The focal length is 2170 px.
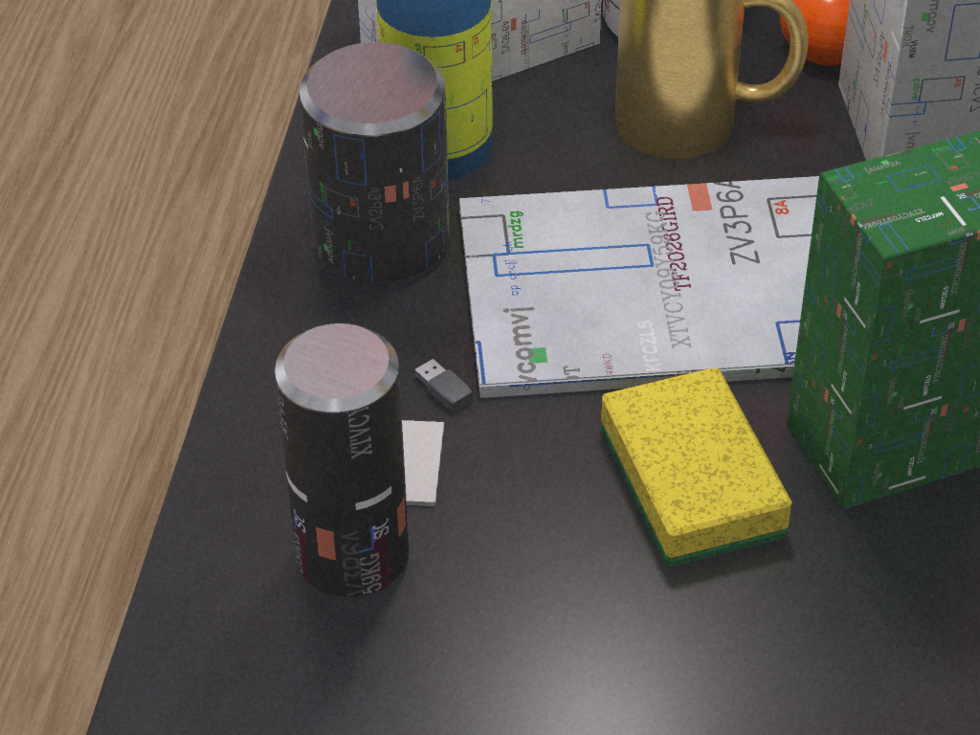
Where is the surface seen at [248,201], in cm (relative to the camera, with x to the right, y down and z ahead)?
(-26.3, -18.1, 235.9)

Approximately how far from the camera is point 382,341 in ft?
3.06

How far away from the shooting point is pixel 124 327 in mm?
2224

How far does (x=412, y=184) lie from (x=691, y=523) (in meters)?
0.24

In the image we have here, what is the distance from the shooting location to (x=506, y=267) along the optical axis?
45.19 inches

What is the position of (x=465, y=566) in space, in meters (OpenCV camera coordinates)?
(-0.011, 0.093, 1.018)

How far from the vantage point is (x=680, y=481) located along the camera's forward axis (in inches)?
40.14

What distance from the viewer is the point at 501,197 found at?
3.894 feet

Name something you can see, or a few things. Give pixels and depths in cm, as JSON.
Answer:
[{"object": "book", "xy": [636, 283], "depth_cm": 113.8}]

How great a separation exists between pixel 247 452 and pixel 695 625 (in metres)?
0.24

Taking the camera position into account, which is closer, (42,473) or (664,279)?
(664,279)

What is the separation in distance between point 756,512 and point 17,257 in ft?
4.75

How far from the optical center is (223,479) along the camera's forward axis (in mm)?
1057

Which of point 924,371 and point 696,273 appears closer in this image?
point 924,371

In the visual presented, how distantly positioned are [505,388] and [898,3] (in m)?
0.29

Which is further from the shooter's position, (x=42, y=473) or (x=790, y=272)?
(x=42, y=473)

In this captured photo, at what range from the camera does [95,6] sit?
2609 mm

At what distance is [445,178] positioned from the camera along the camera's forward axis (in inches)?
44.56
